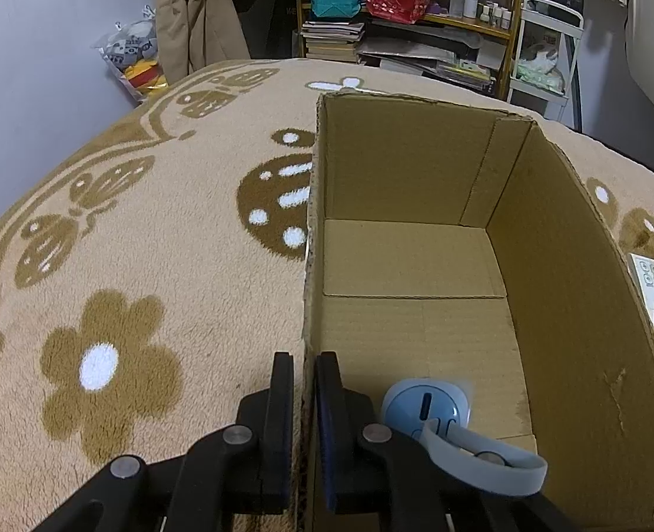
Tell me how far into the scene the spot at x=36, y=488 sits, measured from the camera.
approx. 13.6 cm
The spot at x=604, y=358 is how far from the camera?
approx. 13.1 cm
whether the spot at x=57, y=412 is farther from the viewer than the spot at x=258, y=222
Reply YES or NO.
NO
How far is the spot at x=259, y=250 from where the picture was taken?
approx. 25.8 cm
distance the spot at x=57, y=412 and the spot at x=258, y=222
approx. 20.2 cm
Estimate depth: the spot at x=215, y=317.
approx. 22.2 cm
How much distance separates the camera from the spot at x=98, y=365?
approx. 19.6 cm
